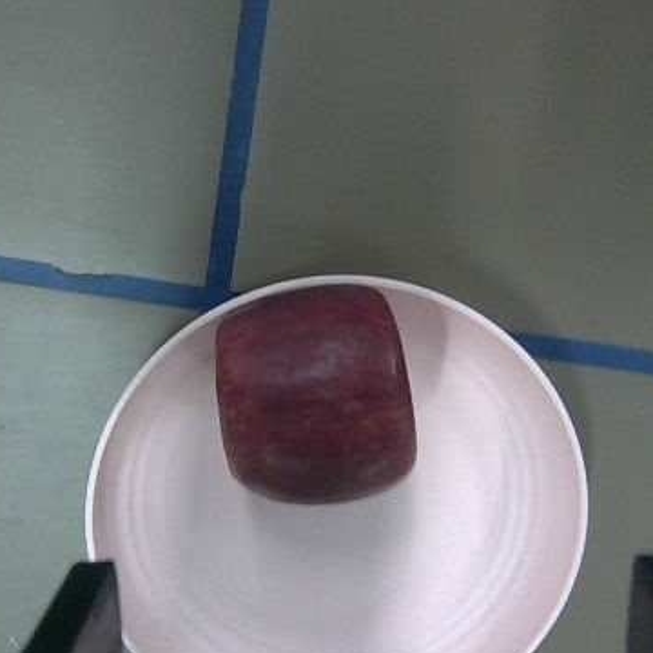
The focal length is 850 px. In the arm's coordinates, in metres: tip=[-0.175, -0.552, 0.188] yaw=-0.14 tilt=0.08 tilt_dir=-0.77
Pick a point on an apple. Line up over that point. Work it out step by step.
Apple: at (314, 392)
Going straight down, the gripper lands at: (331, 407)
Offset right in the image ≈ -0.005 m
Offset up in the image ≈ 0.004 m
Image right, in the arm's axes = (cos(yaw), sin(yaw)) = (cos(-0.14), sin(-0.14)) = (0.990, -0.140)
Image up, in the arm's axes = (-sin(yaw), cos(yaw)) = (0.140, 0.990)
Move = offset right × image right + offset up × image up = -0.005 × (0.990, -0.140) + 0.004 × (0.140, 0.990) = (-0.004, 0.005) m
Goal = tip + move = (-0.175, -0.552) + (-0.004, 0.005) = (-0.179, -0.547) m
Distance to move = √((-0.004)² + 0.005²) = 0.006 m
Lined up before moving (within 0.02 m)? 0.006 < 0.02, so yes
